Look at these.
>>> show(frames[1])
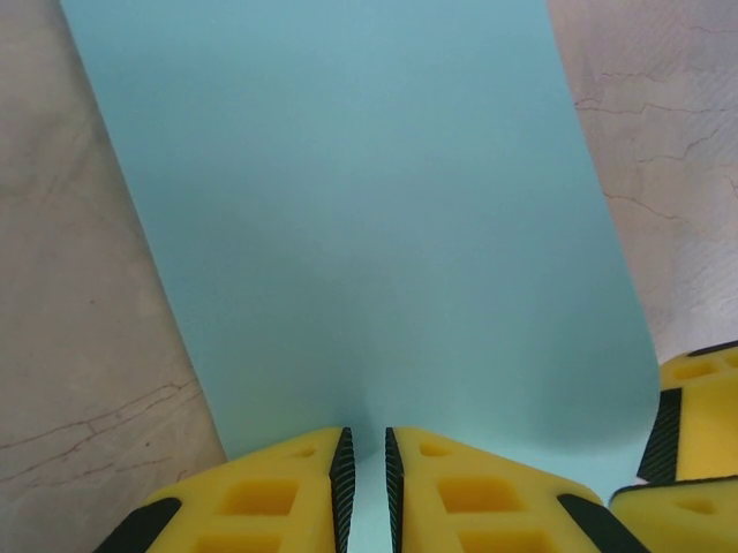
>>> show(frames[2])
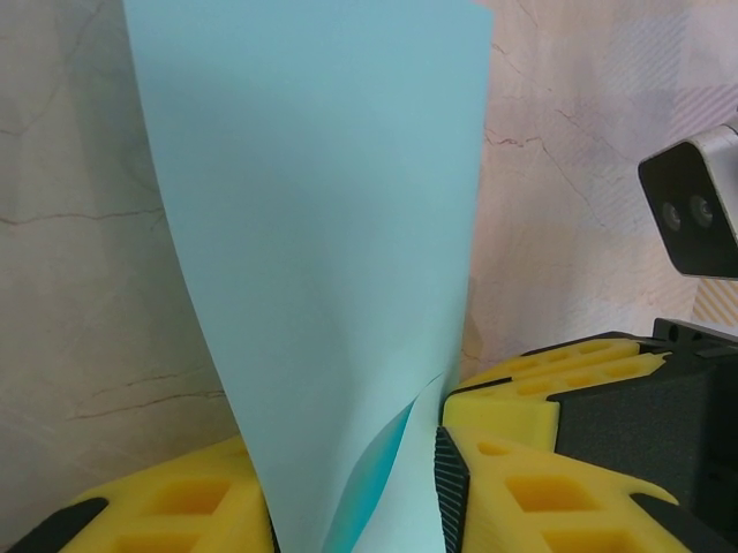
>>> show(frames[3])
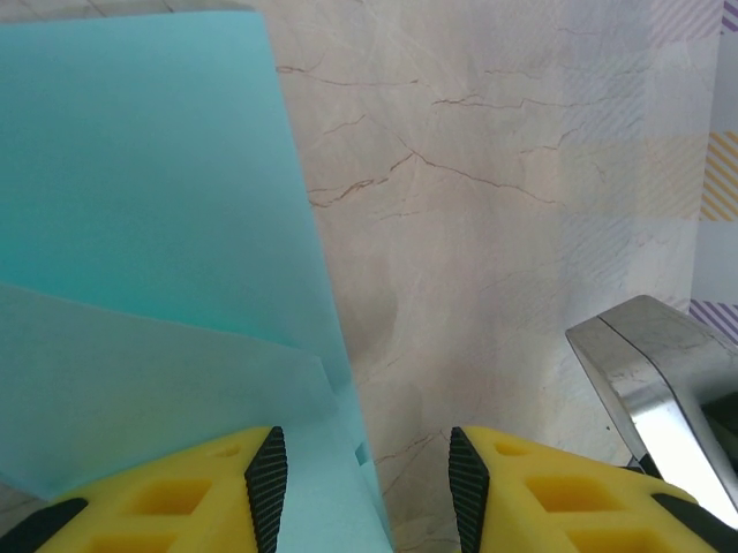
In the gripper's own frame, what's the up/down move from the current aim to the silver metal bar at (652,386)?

up 0.7 inches

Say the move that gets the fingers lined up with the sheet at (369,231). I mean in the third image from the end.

right 0.0 inches, up 1.6 inches

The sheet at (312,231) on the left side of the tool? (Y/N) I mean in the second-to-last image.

Y

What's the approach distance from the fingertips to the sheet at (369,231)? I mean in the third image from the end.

about 0.6 inches

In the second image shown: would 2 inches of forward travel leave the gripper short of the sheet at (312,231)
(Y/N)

N

